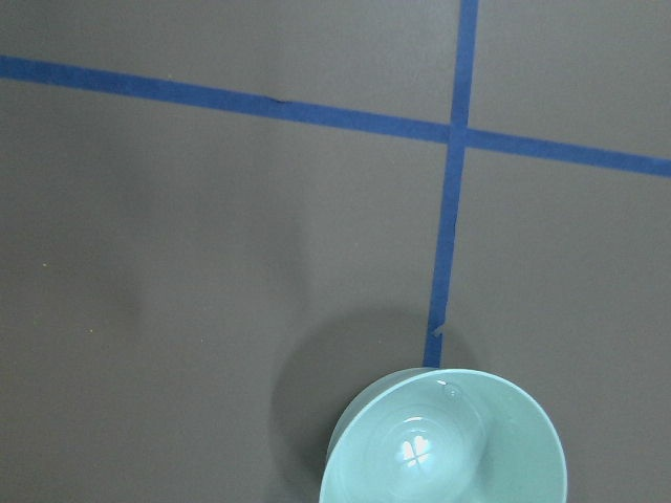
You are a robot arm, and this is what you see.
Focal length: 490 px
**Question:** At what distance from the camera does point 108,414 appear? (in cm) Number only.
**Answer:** 23.7

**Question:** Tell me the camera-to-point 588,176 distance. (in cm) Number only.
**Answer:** 27.2

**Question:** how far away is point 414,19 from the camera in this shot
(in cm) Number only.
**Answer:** 25.0

